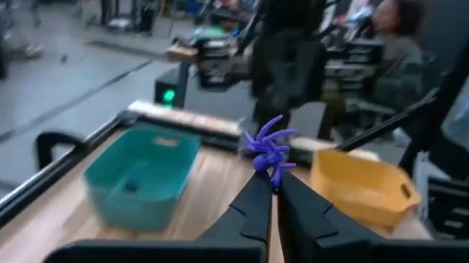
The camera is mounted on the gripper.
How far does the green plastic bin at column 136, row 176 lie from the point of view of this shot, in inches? Around 21.5 in.
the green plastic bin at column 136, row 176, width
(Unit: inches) Around 6.3 in.
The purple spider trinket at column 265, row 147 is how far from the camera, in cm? Around 11.2 cm.
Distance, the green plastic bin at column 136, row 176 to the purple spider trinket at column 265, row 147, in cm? Around 49.5 cm.
